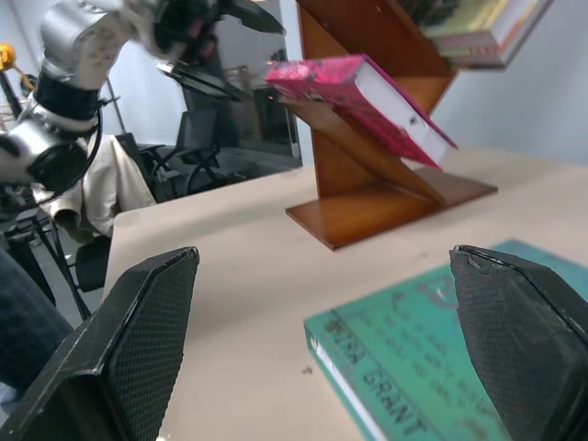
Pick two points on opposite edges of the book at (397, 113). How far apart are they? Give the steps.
Real span: about 19.4 cm
Edges: (299, 61), (454, 143)
Span in the image = sqrt((454 - 299)^2 + (143 - 61)^2) = 175 px
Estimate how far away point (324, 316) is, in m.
0.30
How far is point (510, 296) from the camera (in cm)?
7.2
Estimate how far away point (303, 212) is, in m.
0.56
